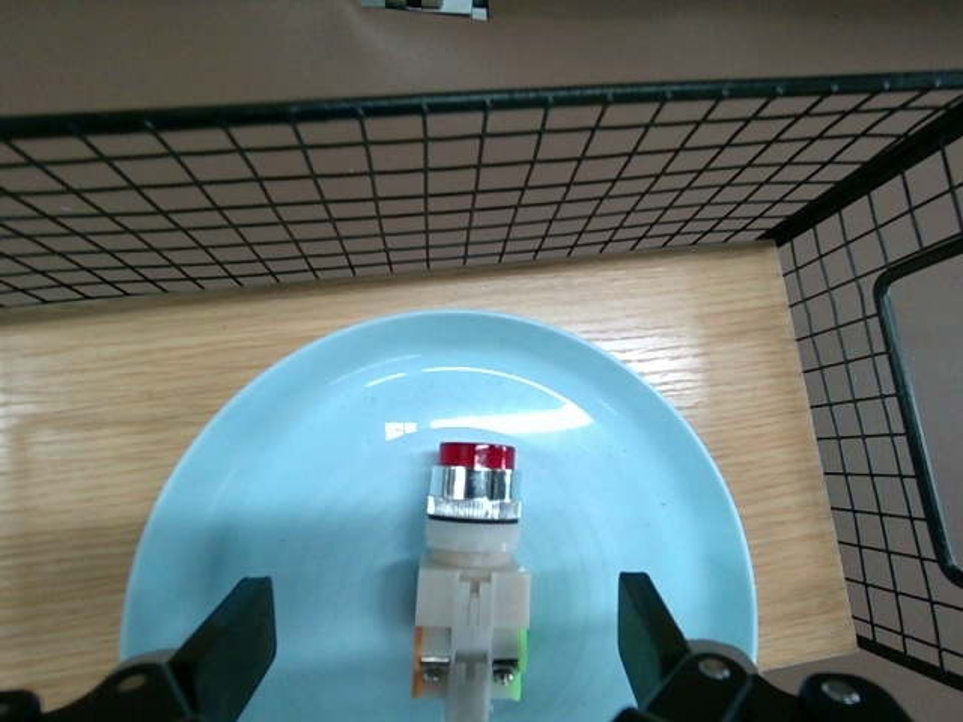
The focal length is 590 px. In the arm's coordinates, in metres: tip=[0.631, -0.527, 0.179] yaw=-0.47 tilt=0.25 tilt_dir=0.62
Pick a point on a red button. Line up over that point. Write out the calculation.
Red button: pixel (473, 572)
Spot straight below the gripper: (449, 587)
Offset right in the picture: about 0.006 m
Offset up in the picture: about 0.005 m
Picture right, in the arm's axes = (cos(yaw), sin(yaw)) = (cos(-0.47), sin(-0.47)) = (0.892, -0.453)
Picture up, in the arm's axes = (-sin(yaw), cos(yaw)) = (0.453, 0.892)
Move = offset right * picture right + offset up * picture up = 0.006 * (0.892, -0.453) + 0.005 * (0.453, 0.892) = (0.008, 0.002) m
Goal = tip + move = (0.631, -0.527) + (0.008, 0.002) = (0.639, -0.525) m
Length of the move = sqrt(0.008^2 + 0.002^2) = 0.008 m
Lined up before the move (within 0.02 m)? 0.008 < 0.02, so yes
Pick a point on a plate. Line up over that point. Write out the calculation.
Plate: pixel (300, 483)
Spot straight below the gripper: (449, 587)
Offset right in the picture: about -0.046 m
Offset up in the picture: about 0.029 m
Picture right, in the arm's axes = (cos(yaw), sin(yaw)) = (cos(-0.47), sin(-0.47)) = (0.892, -0.453)
Picture up, in the arm's axes = (-sin(yaw), cos(yaw)) = (0.453, 0.892)
Move = offset right * picture right + offset up * picture up = -0.046 * (0.892, -0.453) + 0.029 * (0.453, 0.892) = (-0.028, 0.047) m
Goal = tip + move = (0.631, -0.527) + (-0.028, 0.047) = (0.603, -0.480) m
Length of the move = sqrt((-0.028)^2 + 0.047^2) = 0.055 m
Lined up before the move (within 0.02 m)? 0.055 >= 0.02, so no
